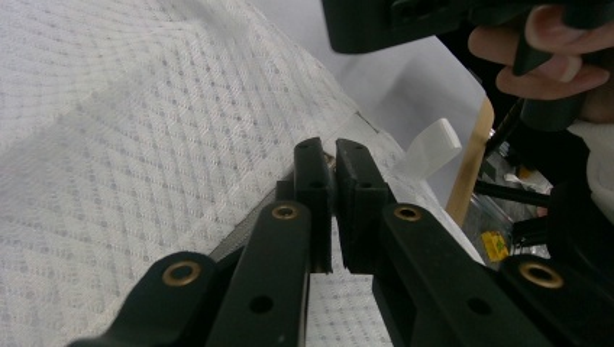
<question>Say the depth of the point at (x=180, y=61). [m]</question>
<answer>Depth: 0.139 m.</answer>
<question>Depth check: which is nearer the camera, the point at (x=80, y=298) or the towel at (x=146, y=109)?</question>
<answer>The point at (x=80, y=298) is nearer the lens.</answer>
<question>Compute the depth of the point at (x=542, y=221) in camera coordinates. [m]</question>
<answer>Estimated at 1.372 m.</answer>
<question>From the camera's point of view, is the point at (x=22, y=297) or the point at (x=103, y=64) farther away?</question>
<answer>It would be the point at (x=103, y=64).</answer>
